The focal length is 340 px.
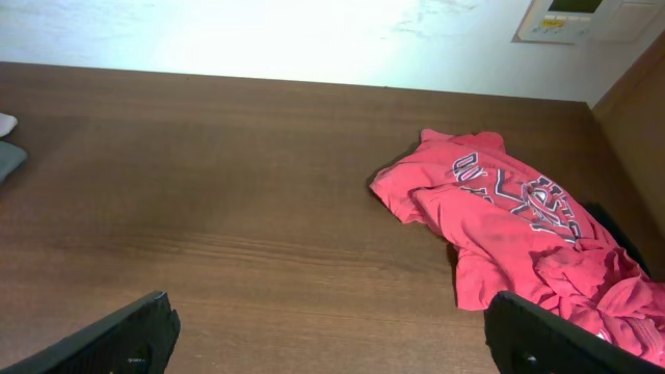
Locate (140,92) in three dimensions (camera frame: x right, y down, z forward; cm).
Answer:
(-39.3, -19.4, 69.8)

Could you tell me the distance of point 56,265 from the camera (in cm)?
48.1

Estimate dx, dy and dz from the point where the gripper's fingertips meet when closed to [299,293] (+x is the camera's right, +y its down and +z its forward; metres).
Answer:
(-0.042, 0.116, 0.379)

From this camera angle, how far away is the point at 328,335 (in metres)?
0.445

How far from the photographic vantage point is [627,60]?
0.663 metres

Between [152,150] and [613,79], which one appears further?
[613,79]

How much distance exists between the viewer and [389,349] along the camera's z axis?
0.438 metres

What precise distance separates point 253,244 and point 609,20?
2.365 feet

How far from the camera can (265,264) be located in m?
0.497

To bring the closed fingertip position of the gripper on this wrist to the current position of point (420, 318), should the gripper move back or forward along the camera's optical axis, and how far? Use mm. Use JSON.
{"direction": "forward", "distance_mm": 368}

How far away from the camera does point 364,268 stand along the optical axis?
1.642 ft

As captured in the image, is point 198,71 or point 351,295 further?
point 198,71

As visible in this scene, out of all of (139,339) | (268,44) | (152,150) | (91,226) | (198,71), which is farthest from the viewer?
(198,71)

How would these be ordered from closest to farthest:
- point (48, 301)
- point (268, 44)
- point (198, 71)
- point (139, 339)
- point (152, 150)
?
point (139, 339)
point (48, 301)
point (152, 150)
point (268, 44)
point (198, 71)

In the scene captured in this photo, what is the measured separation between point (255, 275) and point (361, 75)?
476mm

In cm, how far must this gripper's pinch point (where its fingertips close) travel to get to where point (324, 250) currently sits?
42.4

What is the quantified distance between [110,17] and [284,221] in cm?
52.9

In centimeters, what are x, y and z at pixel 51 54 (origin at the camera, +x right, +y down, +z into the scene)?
(-59.7, -28.2, 71.6)

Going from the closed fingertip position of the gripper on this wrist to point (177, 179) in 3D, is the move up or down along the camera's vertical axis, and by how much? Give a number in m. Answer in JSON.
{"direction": "up", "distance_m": 0.047}

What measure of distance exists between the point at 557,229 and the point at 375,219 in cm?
26.4

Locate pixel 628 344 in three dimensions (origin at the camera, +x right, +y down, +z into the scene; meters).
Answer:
(0.357, 0.190, 0.400)

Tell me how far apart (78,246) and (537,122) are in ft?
2.857

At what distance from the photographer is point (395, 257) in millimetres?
514

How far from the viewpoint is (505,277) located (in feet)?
1.517

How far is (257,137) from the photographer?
2.107 ft

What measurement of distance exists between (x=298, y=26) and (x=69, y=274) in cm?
55.9

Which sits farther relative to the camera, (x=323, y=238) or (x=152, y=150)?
(x=152, y=150)
